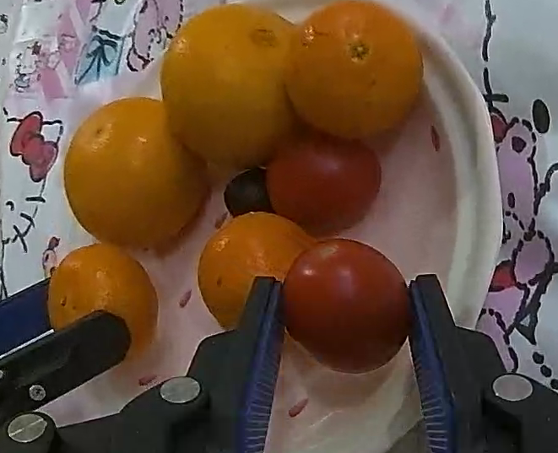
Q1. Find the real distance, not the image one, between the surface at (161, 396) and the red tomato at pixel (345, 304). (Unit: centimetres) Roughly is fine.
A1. I'd say 4 cm.

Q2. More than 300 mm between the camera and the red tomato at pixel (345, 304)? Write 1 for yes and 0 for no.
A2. 0

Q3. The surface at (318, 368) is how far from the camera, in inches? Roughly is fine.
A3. 7 in, roughly.

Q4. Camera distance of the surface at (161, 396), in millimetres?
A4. Maybe 81 mm.

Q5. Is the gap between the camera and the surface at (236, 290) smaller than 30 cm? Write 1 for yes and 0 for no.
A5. 1

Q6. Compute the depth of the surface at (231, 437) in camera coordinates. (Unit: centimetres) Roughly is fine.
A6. Around 8 cm.

